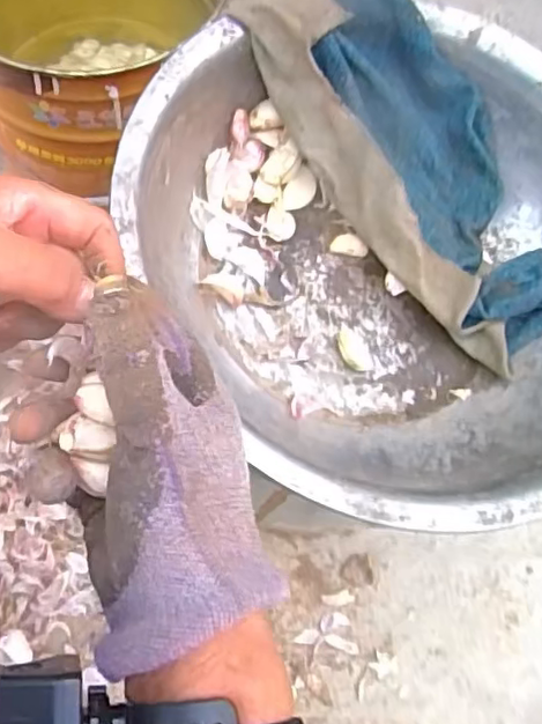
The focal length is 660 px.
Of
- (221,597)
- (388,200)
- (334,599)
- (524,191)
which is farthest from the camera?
(334,599)

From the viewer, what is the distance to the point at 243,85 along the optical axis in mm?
455

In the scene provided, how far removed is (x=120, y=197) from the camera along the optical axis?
359 mm

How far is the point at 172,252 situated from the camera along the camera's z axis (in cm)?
44.3

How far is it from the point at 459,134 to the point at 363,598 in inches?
19.81

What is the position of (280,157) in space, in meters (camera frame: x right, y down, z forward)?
(0.005, -0.151, 0.470)

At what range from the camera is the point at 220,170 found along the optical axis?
17.89 inches

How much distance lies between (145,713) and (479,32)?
1.508 ft

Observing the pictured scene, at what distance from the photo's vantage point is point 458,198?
1.654 feet

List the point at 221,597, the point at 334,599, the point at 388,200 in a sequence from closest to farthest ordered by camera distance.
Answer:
1. the point at 221,597
2. the point at 388,200
3. the point at 334,599

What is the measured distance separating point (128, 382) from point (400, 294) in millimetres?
303

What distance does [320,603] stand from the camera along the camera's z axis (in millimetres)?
772

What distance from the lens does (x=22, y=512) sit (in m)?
0.718

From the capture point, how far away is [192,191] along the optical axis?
0.463 metres

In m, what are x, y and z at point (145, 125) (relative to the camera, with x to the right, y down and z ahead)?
(-0.076, -0.143, 0.374)

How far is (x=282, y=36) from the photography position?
0.409 m

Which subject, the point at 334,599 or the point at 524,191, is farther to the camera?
the point at 334,599

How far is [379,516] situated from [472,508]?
51 mm

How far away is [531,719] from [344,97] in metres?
0.657

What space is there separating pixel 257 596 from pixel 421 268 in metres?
0.303

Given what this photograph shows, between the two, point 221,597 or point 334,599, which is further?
point 334,599

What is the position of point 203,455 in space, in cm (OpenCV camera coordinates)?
(-2.5, 3.1, 23.7)
